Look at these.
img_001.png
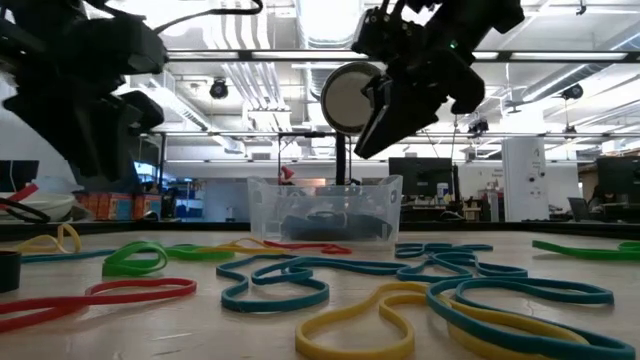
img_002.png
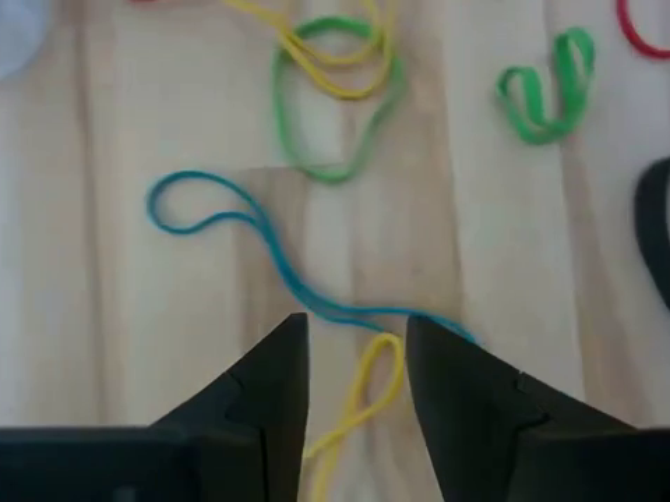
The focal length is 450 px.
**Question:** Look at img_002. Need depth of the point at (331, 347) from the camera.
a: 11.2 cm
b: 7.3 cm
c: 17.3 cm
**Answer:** c: 17.3 cm

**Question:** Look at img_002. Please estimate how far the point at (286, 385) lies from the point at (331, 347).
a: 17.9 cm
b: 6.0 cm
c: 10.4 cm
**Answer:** c: 10.4 cm

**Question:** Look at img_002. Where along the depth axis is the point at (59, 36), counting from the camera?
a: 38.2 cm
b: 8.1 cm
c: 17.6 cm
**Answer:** c: 17.6 cm

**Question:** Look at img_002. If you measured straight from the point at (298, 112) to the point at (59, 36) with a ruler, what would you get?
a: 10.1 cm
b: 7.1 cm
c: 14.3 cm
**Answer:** a: 10.1 cm

